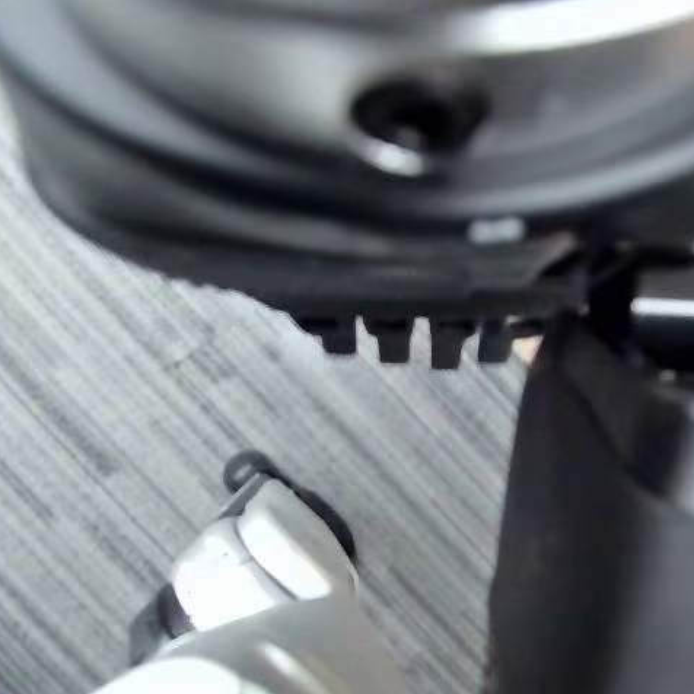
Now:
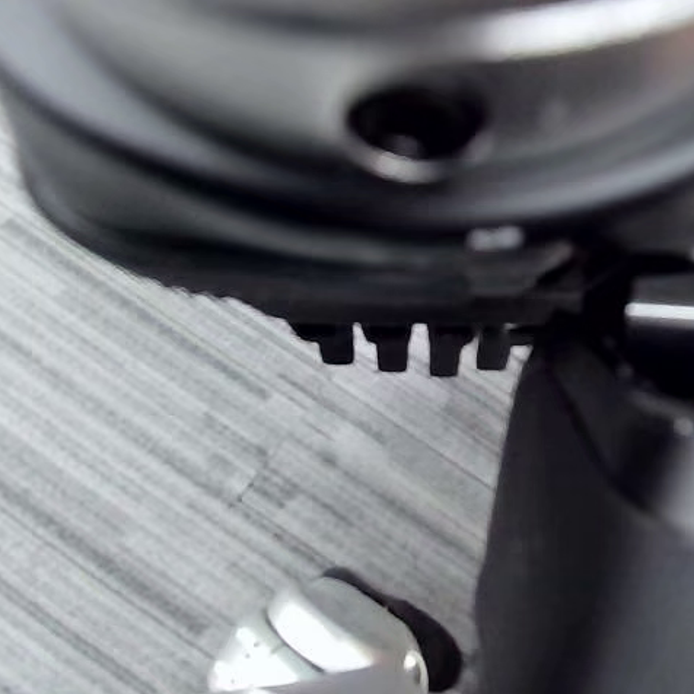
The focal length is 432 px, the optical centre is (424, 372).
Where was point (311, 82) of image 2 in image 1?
moved
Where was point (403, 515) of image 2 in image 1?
[330, 420]
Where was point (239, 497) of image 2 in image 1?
[176, 362]
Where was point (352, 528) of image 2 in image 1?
[278, 419]
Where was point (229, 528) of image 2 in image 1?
[160, 387]
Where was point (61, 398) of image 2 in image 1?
[23, 221]
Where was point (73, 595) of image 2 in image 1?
out of view
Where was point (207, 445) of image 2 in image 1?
[157, 306]
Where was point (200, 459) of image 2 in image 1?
[146, 317]
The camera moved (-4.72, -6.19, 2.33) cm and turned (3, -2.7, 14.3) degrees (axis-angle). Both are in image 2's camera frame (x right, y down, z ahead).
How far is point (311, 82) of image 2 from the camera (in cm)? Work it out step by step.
In image 1: it moved, so can't triangulate
Depth: about 4.1 cm
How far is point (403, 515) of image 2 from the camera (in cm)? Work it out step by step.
In image 1: (330, 420)
Lens distortion: small
Without the rotation = (330, 420) rotated by (-3, 2.7, -14.3) degrees = (368, 462)
Shift in y = 462 - 515 = -53 px
Pixels from centre = 462 - 372 = 90 px
Depth = (focal length * move down - pixels from centre * move ahead) / shift = (432 * (-6.19) - 90 * 2.33) / (-53) = (-2674.08 - 209.7) / (-53) = -2883.78 / (-53) = 54.4 cm
